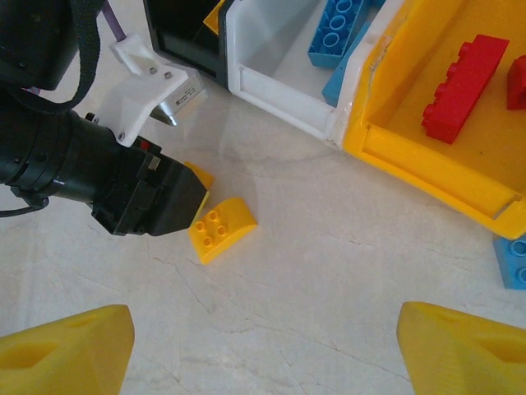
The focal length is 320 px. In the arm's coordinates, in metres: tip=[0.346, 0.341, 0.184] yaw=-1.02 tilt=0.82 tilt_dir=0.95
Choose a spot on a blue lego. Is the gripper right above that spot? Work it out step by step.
Blue lego: at (514, 258)
Going straight down, the gripper lands at: (351, 302)
Gap right in the picture ≈ 0.100 m
Gap up in the picture ≈ 0.025 m
Picture right, in the arm's axes = (cos(yaw), sin(yaw)) = (cos(-1.02), sin(-1.02)) = (0.523, -0.852)
Picture up, in the arm's axes = (-sin(yaw), cos(yaw)) = (0.852, 0.523)
Move = gap right × picture right + gap up × picture up = 0.100 × (0.523, -0.852) + 0.025 × (0.852, 0.523) = (0.074, -0.072) m
Goal = tip + move = (0.346, 0.341) + (0.074, -0.072) = (0.420, 0.269) m
Distance to move = √(0.074² + (-0.072)²) = 0.103 m
Lined up (within 0.02 m)? 0.103 ≥ 0.02, so no
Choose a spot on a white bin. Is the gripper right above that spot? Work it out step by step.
White bin: at (279, 83)
Going straight down, the gripper lands at: (351, 302)
Gap right in the picture ≈ -0.034 m
Gap up in the picture ≈ 0.166 m
Picture right, in the arm's axes = (cos(yaw), sin(yaw)) = (cos(-1.02), sin(-1.02)) = (0.523, -0.852)
Picture up, in the arm's axes = (-sin(yaw), cos(yaw)) = (0.852, 0.523)
Move = gap right × picture right + gap up × picture up = -0.034 × (0.523, -0.852) + 0.166 × (0.852, 0.523) = (0.124, 0.116) m
Goal = tip + move = (0.346, 0.341) + (0.124, 0.116) = (0.470, 0.457) m
Distance to move = √(0.124² + 0.116²) = 0.170 m
Lined up (within 0.02 m)? 0.170 ≥ 0.02, so no
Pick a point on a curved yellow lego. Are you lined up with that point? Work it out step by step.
Curved yellow lego: at (222, 229)
Going straight down, the gripper lands at: (351, 302)
Gap right in the picture ≈ -0.100 m
Gap up in the picture ≈ 0.060 m
Picture right, in the arm's axes = (cos(yaw), sin(yaw)) = (cos(-1.02), sin(-1.02)) = (0.523, -0.852)
Picture up, in the arm's axes = (-sin(yaw), cos(yaw)) = (0.852, 0.523)
Move = gap right × picture right + gap up × picture up = -0.100 × (0.523, -0.852) + 0.060 × (0.852, 0.523) = (-0.001, 0.117) m
Goal = tip + move = (0.346, 0.341) + (-0.001, 0.117) = (0.345, 0.458) m
Distance to move = √((-0.001)² + 0.117²) = 0.117 m
Lined up (within 0.02 m)? 0.117 ≥ 0.02, so no
